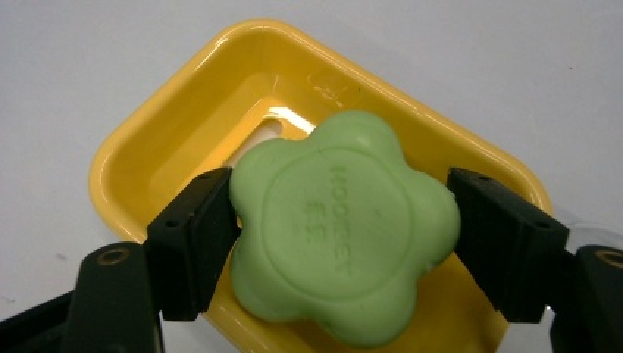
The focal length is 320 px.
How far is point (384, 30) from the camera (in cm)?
16.2
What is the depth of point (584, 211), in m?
0.127
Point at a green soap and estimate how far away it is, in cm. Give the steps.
Position in the image: (351, 218)
Endpoints: (231, 191), (447, 254)
Apparent size = √((447 − 231)² + (254 − 191)²) = 225 px
Physical size ≈ 5.5 cm
Depth = focal length × physical size ÷ apparent size = 320 × 5.5 ÷ 225 = 7.8 cm
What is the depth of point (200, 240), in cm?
7.0
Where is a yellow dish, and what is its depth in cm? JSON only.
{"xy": [265, 77], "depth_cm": 13.5}
